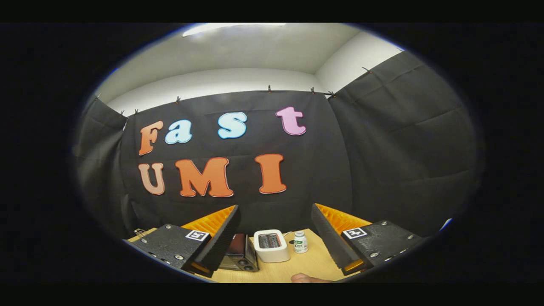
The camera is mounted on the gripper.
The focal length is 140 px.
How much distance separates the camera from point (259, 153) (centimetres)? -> About 81.4 centimeters.
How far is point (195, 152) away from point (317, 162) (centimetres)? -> About 76.9 centimeters.
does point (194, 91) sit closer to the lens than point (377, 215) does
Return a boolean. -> False
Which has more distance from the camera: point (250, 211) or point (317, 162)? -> Point (317, 162).
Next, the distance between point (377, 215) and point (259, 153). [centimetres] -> About 93.4 centimeters.
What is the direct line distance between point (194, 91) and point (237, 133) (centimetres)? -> About 126.6 centimeters.
